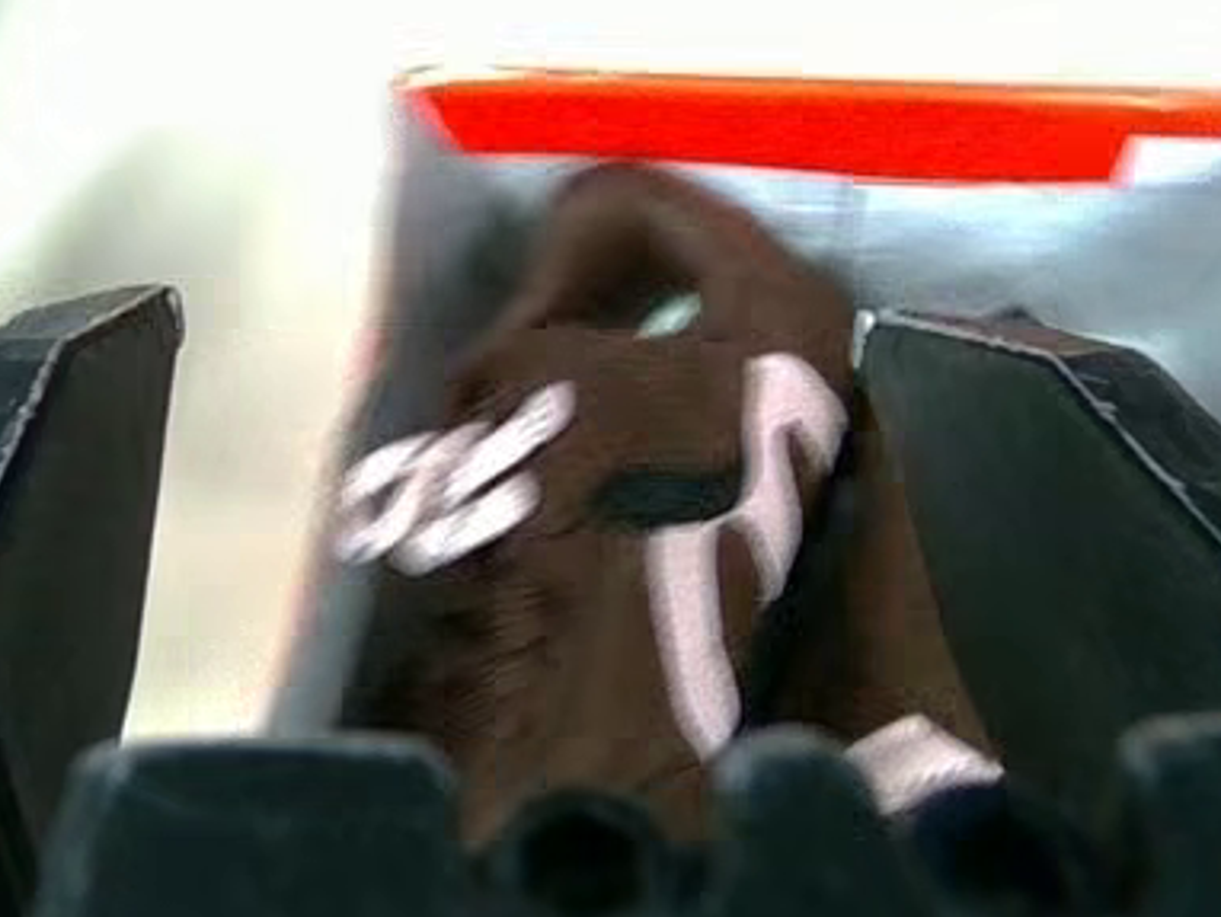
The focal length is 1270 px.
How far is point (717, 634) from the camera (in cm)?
17.4
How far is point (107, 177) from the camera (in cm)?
30.1
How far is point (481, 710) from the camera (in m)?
0.177
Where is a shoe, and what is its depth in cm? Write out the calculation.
Position in the image: (583, 547)
Edges: (391, 444), (783, 582)
Apparent span = sqrt((783 - 391)^2 + (582 - 444)^2) = 416 px
True span ≈ 6.0 cm
Depth = focal length * true span / apparent span = 1270 * 6.0 / 416 = 18.3 cm
